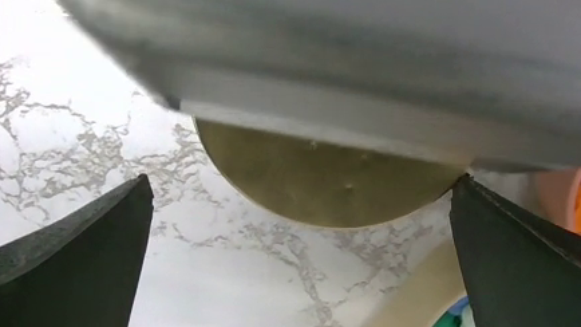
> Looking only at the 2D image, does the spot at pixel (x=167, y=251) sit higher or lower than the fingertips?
lower
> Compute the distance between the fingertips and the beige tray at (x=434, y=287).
3.1 in
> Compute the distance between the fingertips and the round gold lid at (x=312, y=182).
0.3 in
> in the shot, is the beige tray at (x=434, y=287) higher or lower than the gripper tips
lower
